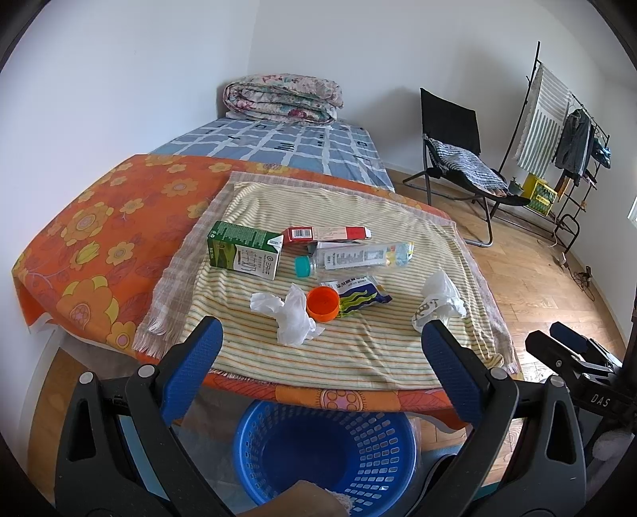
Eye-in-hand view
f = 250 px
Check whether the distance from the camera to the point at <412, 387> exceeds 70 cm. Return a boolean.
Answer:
false
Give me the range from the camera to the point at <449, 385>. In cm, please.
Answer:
7.7 cm
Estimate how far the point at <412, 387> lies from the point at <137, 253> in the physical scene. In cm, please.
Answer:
49.7 cm
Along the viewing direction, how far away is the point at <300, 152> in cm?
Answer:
94.8 cm
